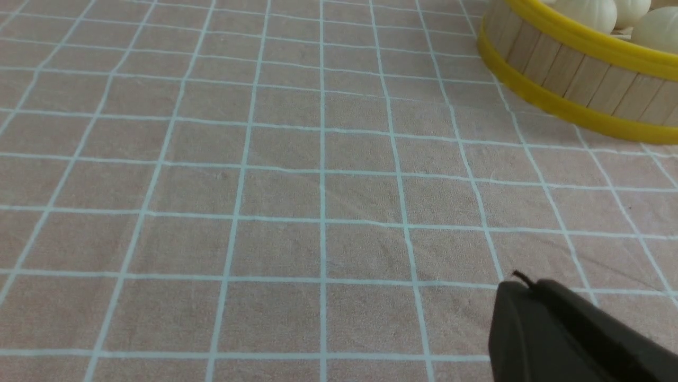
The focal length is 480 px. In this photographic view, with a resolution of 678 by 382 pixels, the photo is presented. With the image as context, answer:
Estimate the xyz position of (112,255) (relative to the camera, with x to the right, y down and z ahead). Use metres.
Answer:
(-0.113, 0.029, 0.237)

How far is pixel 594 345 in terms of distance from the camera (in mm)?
89

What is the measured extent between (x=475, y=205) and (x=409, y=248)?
5.8cm

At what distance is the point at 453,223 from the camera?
28.0cm

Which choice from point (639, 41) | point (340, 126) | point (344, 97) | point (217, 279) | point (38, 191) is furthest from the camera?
point (639, 41)

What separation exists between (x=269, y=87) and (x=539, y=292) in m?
0.281

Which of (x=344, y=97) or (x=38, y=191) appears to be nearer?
(x=38, y=191)

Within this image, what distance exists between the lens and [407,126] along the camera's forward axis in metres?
0.339

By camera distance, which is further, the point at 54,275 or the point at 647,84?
the point at 647,84

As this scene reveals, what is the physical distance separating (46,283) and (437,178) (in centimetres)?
21.9

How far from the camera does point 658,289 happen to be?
0.264 metres

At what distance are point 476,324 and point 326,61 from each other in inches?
9.56

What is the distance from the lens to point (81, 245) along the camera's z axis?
9.38 inches

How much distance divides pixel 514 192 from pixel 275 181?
5.93 inches

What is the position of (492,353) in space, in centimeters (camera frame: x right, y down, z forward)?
(3.6, 3.8, 11.6)

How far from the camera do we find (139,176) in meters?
0.275

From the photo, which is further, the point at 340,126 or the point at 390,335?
the point at 340,126

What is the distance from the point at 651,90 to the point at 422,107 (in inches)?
6.16

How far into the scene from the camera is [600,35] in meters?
0.329

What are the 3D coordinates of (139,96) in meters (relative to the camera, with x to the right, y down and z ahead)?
(-0.137, -0.068, 0.325)

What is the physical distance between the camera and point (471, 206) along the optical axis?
0.954ft

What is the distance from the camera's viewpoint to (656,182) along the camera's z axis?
1.079ft

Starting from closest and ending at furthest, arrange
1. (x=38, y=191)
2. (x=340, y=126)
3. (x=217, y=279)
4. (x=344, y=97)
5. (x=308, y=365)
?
(x=308, y=365) < (x=217, y=279) < (x=38, y=191) < (x=340, y=126) < (x=344, y=97)
